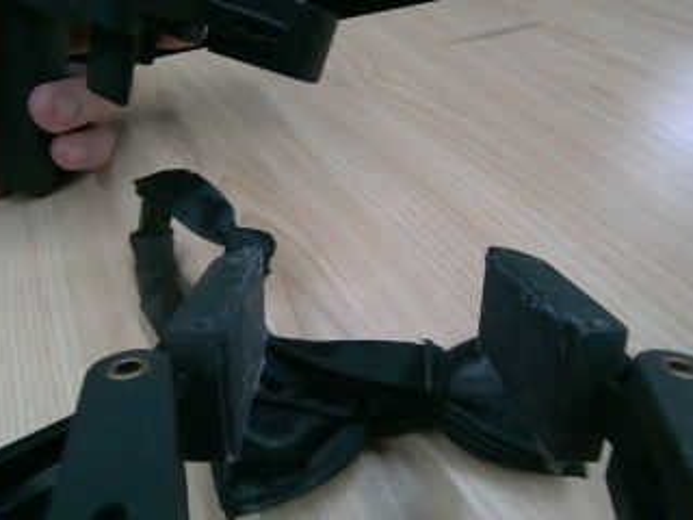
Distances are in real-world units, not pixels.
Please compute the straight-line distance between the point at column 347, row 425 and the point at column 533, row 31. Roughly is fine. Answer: 326 millimetres
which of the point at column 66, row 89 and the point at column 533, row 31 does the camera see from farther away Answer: The point at column 533, row 31
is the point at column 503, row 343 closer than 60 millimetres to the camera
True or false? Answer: False
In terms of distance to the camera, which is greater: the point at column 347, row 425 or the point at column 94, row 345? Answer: The point at column 94, row 345
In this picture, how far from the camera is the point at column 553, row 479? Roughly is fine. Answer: 124 millimetres
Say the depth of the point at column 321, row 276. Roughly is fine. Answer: 172 millimetres
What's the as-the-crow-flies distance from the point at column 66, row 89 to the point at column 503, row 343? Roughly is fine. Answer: 190 millimetres
